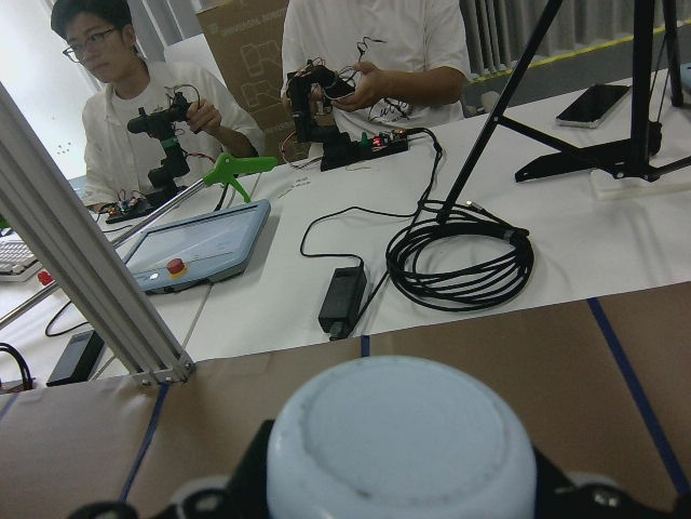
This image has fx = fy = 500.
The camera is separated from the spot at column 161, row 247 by 985 mm.
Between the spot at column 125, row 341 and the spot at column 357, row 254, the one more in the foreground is the spot at column 125, row 341.
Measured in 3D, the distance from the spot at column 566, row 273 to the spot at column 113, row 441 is 584 mm.
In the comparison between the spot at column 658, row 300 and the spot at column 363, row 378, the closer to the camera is the spot at column 363, row 378.
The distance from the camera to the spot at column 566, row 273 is 661 mm.
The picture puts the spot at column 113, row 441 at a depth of 550 mm.
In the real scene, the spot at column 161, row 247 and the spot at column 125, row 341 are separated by 465 mm, point to point.
